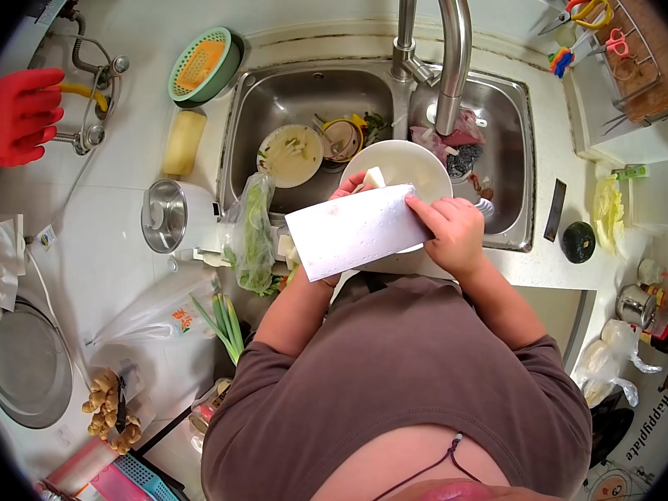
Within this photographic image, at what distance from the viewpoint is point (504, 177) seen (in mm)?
565

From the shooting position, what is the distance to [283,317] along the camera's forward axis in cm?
35.1

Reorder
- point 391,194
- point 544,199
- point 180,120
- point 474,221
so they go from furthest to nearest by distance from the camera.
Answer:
point 180,120, point 544,199, point 391,194, point 474,221

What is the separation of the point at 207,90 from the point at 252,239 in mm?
391

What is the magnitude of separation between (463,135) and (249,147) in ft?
1.856

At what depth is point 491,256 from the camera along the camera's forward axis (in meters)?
0.478

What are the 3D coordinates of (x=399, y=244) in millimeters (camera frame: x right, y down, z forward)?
(77, -7, 293)

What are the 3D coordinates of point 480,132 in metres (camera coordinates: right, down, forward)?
(0.419, -0.338, 0.591)

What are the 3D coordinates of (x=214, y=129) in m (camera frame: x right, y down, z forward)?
(-0.321, -0.322, 0.578)

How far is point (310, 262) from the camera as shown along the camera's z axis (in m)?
0.269

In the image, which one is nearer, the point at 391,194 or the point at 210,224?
the point at 391,194

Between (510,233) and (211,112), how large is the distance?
0.828 m

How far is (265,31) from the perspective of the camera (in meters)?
0.484

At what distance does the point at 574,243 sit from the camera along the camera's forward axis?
1.244ft

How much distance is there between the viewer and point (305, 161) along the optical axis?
26.32 inches

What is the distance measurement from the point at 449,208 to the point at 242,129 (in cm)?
56.7

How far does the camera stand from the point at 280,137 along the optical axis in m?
0.666

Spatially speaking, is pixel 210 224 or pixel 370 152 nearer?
pixel 370 152

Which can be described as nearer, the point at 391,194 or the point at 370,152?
the point at 391,194

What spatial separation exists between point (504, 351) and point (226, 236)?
597 mm

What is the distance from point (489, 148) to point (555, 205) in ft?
0.856

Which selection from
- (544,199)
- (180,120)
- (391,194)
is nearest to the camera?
(391,194)

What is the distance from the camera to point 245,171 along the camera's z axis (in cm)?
63.9
